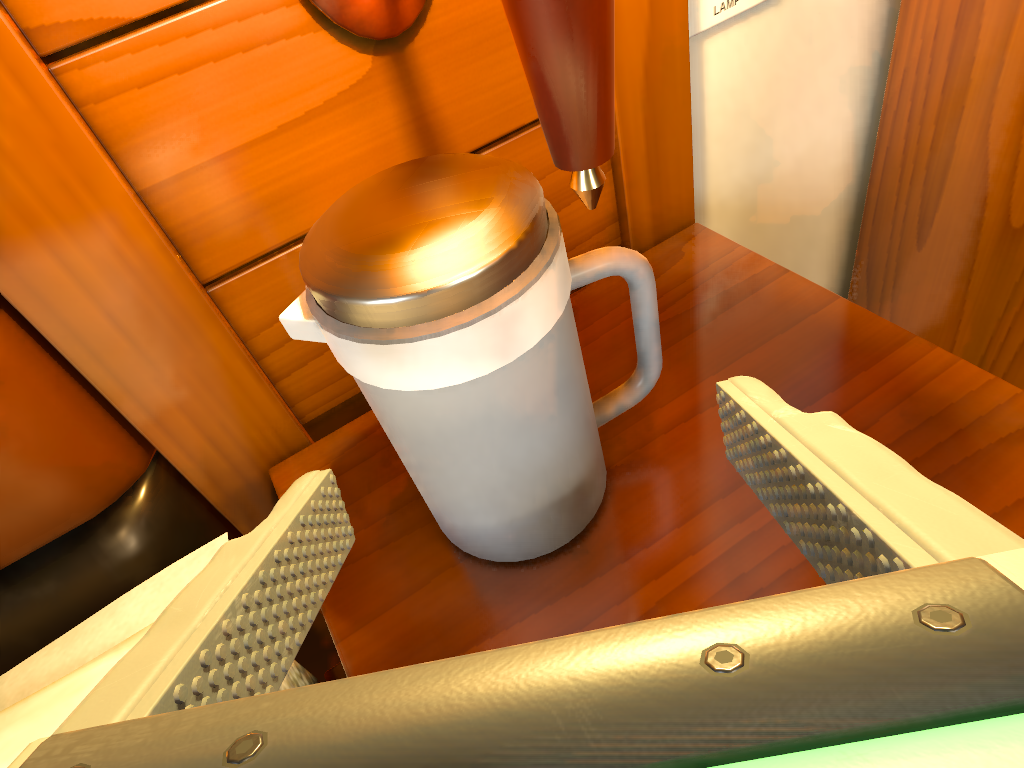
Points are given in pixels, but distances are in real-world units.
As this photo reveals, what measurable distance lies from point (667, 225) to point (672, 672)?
22.35 inches

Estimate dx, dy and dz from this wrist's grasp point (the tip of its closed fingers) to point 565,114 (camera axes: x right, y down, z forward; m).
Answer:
(0.016, -0.125, 0.057)

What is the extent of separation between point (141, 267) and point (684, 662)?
16.10 inches

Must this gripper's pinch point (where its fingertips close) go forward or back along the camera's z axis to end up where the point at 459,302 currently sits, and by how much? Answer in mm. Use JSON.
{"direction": "forward", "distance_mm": 72}

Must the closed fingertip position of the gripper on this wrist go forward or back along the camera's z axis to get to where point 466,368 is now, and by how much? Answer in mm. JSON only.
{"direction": "forward", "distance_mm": 89}

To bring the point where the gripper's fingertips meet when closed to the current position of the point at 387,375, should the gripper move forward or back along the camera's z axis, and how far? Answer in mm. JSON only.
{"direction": "forward", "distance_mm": 95}

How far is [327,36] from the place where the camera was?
0.38 meters

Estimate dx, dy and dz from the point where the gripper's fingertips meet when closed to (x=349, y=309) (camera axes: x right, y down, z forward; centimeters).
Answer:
(-7.1, -5.3, 7.8)

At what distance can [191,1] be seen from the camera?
0.34m

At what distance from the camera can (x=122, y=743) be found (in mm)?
73

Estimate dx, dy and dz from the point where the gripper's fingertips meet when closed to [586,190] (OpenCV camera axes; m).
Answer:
(0.027, -0.105, 0.088)

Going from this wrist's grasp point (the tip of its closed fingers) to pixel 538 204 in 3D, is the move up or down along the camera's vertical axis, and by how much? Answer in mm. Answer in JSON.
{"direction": "up", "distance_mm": 100}

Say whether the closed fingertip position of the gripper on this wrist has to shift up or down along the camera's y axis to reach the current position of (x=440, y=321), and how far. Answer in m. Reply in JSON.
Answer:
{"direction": "up", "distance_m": 0.048}

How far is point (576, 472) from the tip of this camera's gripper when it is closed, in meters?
0.18

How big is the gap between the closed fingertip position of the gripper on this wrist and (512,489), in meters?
0.16

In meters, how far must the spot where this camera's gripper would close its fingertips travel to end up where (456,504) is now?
0.18

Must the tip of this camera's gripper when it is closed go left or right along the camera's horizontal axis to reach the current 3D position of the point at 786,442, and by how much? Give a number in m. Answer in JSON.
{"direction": "right", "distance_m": 0.051}

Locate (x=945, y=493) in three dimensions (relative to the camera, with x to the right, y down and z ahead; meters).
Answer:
(0.067, 0.017, 0.099)

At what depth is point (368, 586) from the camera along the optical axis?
1.347 feet

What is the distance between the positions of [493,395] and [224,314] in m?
0.24
